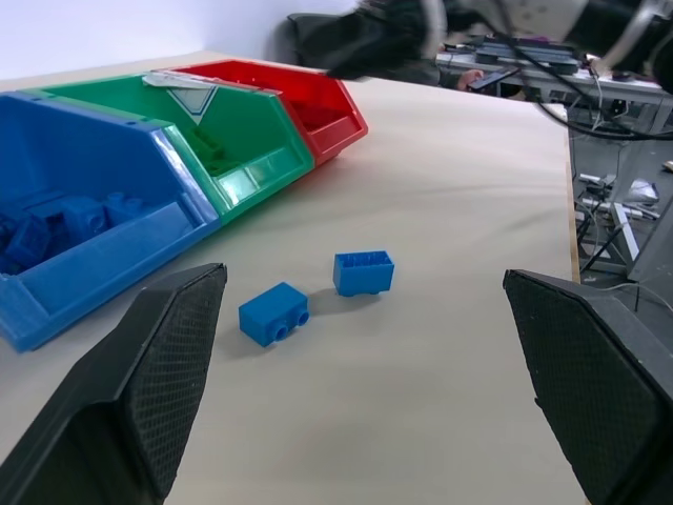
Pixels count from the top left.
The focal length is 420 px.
distance from camera to the spot at (172, 245) - 8.6 inches
the spot at (265, 239) distance to camera - 11.1 inches
measured depth of the spot at (506, 199) - 14.1 inches
real distance the spot at (207, 37) to the spot at (247, 368) - 35.5 inches
